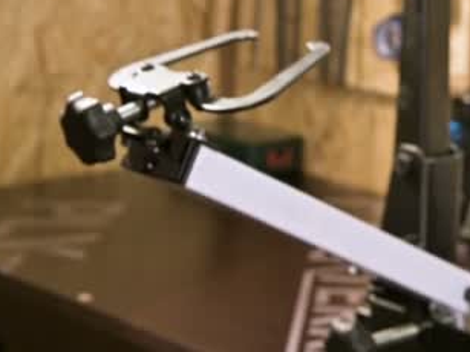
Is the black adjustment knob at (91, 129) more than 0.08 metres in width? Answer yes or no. No.
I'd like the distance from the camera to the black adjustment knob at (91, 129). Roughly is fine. 1.3 metres.
